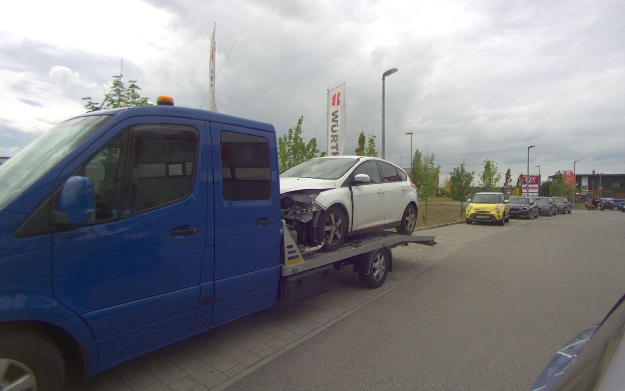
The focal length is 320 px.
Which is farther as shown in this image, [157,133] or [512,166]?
[512,166]

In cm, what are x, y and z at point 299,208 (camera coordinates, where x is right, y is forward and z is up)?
(-12, 430, -21)

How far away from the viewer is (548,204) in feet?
81.5

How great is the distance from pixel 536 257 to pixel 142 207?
8563 mm

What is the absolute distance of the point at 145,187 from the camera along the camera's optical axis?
2.49m

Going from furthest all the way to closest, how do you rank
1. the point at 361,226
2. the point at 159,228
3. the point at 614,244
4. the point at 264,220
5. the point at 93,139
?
the point at 614,244, the point at 361,226, the point at 264,220, the point at 159,228, the point at 93,139

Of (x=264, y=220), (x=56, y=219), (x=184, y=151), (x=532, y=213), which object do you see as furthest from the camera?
(x=532, y=213)

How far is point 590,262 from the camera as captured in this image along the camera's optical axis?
7.09 metres

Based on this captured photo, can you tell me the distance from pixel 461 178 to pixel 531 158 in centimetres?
669

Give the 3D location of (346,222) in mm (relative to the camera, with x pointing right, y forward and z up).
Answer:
(558, 4691, -431)

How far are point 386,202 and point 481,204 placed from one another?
13409mm

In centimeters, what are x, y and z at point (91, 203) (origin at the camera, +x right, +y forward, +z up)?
(-134, 201, -7)

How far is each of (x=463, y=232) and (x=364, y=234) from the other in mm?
8461

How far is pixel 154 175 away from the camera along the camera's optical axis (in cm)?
253

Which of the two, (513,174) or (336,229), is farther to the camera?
(513,174)

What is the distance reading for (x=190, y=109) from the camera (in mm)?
2832

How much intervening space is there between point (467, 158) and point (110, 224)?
31750mm

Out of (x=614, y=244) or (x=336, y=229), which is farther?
(x=614, y=244)

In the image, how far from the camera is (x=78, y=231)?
6.95 feet

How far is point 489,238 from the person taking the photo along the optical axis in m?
10.8

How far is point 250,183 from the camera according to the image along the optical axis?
3440 mm

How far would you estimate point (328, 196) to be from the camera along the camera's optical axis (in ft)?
14.2

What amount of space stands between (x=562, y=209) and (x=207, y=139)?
34.8 metres
